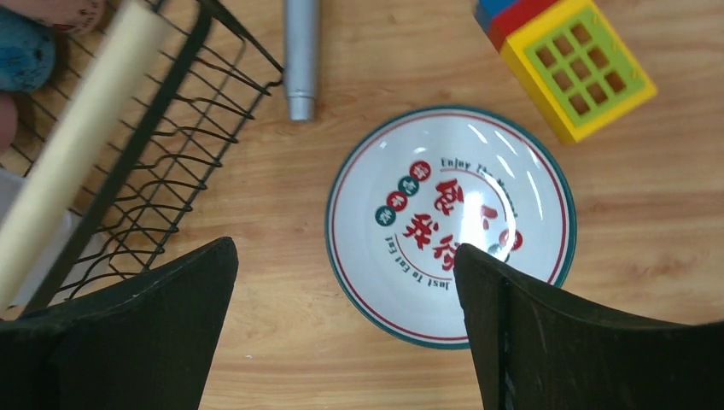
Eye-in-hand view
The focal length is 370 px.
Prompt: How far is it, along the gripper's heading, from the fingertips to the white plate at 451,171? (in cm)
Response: 13.8 centimeters

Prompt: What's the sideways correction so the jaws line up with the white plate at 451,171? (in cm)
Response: 8.4 centimeters to the right

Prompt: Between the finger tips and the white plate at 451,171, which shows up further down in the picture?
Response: the finger tips

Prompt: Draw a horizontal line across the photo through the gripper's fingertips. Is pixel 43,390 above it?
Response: no

